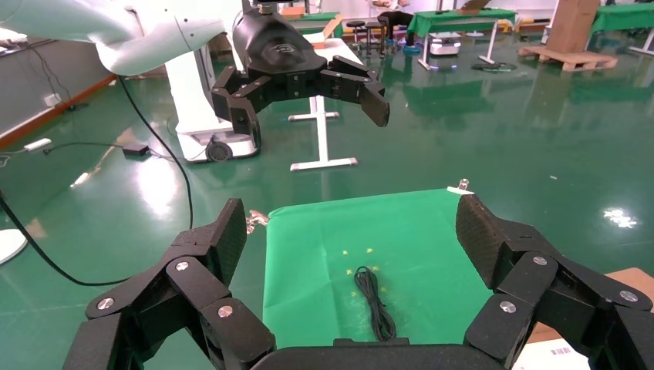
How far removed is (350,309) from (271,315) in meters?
0.159

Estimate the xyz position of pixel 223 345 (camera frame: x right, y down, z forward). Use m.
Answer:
(-0.024, 0.036, 0.076)

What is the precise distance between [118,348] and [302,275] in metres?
0.706

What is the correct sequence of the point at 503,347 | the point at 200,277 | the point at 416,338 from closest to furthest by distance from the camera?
the point at 503,347 → the point at 200,277 → the point at 416,338

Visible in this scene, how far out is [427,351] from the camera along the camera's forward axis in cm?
6.8

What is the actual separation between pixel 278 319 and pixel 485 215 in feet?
2.023

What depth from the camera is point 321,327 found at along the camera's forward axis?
651 mm

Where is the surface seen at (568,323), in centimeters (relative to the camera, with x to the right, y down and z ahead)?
(6.9, 3.8, 9.5)

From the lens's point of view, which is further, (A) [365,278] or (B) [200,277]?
(A) [365,278]

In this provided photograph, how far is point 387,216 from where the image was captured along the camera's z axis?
94.9cm

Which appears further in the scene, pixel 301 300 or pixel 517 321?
pixel 301 300

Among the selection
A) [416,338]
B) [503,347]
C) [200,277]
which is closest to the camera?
[503,347]

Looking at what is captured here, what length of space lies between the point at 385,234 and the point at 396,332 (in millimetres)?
289

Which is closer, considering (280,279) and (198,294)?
(198,294)

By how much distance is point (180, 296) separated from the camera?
0.096 metres

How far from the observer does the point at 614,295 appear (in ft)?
0.286

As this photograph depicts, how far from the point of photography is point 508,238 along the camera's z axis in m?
0.112

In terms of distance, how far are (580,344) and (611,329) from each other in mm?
15

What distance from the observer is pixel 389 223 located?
36.28 inches

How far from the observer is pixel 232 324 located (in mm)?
79

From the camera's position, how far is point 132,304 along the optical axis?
87mm

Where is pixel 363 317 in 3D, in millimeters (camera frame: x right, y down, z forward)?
(69, 256, 670)

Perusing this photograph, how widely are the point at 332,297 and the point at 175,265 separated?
2.126 ft
